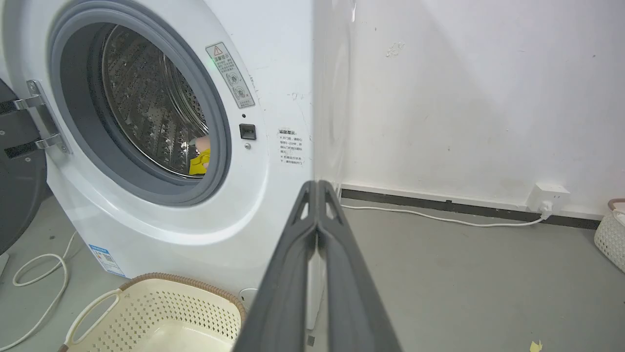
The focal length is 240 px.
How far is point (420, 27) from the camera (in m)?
0.644
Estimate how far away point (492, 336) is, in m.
0.534
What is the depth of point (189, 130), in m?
0.626
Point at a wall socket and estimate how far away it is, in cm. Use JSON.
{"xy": [548, 192], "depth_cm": 75.5}
